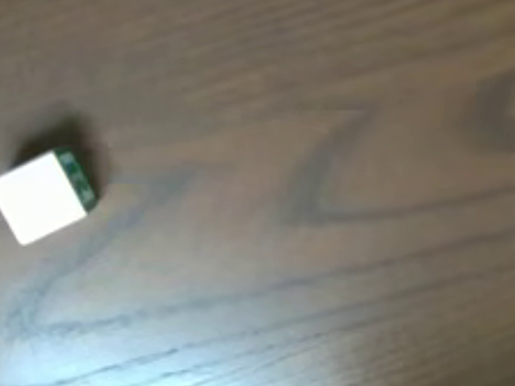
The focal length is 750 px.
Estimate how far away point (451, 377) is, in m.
0.369
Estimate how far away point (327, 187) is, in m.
0.346
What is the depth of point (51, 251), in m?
0.340
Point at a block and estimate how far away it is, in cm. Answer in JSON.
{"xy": [44, 196], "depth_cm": 30.6}
